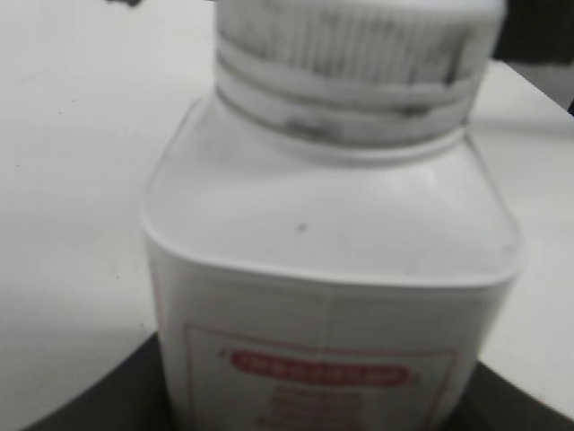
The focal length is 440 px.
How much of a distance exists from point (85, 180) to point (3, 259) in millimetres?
60

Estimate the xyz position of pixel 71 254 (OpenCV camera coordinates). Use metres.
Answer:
(-0.086, 0.021, 0.176)

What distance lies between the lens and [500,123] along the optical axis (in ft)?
1.21

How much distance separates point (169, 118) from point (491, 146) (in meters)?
0.23

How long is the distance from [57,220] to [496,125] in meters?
0.33

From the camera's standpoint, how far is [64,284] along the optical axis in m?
0.16

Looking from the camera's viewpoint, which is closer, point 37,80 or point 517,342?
point 517,342

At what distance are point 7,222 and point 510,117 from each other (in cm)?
37.4

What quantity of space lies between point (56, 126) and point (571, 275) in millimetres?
288

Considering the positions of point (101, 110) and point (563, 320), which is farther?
point (101, 110)

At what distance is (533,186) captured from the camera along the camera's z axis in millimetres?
285

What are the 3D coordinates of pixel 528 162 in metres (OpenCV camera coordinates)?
(0.170, -0.027, 0.312)

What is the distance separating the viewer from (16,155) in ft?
0.76

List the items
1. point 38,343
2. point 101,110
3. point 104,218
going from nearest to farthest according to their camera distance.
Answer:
1. point 38,343
2. point 104,218
3. point 101,110

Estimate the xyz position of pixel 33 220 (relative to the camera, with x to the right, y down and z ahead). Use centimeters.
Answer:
(-10.8, 0.8, 19.1)

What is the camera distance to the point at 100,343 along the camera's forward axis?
143mm

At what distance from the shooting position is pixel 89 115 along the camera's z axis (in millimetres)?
276

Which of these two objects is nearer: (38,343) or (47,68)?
(38,343)

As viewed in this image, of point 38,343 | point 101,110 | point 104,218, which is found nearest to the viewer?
point 38,343

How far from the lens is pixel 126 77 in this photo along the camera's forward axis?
0.33 meters

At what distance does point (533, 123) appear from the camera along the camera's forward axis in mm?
374

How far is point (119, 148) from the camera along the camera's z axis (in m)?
0.25

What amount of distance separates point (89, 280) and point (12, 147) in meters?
0.12
